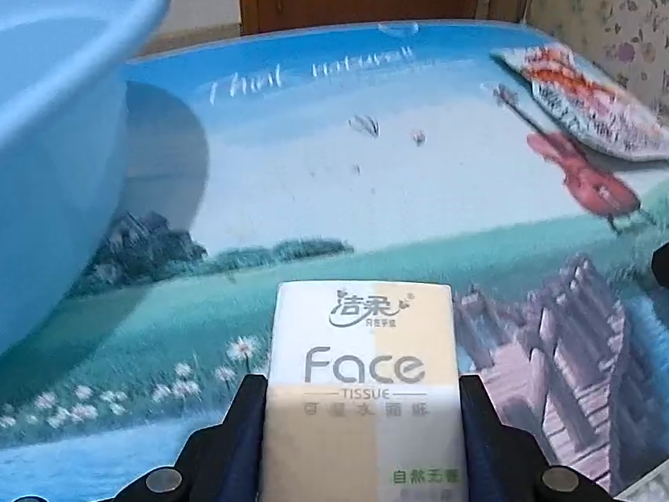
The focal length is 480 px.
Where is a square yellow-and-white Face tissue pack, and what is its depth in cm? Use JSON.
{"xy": [361, 423], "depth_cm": 10.2}
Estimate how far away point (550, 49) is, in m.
0.33
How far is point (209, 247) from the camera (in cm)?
18.8
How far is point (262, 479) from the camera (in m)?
0.09
